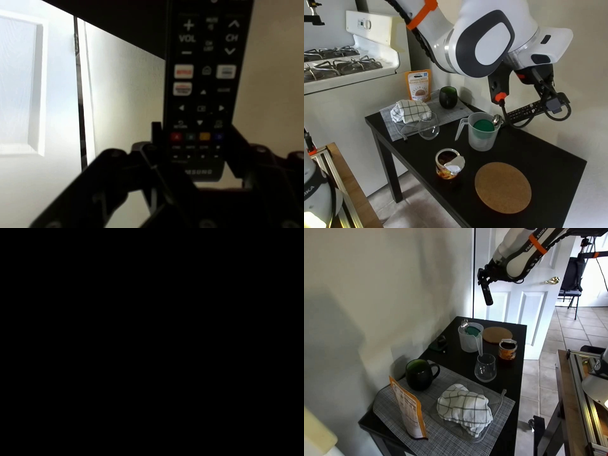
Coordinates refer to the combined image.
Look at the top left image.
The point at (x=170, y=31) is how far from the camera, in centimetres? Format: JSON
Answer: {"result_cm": 12.4}
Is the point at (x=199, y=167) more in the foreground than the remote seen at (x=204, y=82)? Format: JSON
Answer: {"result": false}
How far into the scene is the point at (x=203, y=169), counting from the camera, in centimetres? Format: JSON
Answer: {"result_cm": 16.1}
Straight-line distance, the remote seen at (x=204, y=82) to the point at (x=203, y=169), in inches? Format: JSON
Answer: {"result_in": 2.4}
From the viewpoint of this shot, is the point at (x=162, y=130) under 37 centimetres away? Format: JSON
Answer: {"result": true}
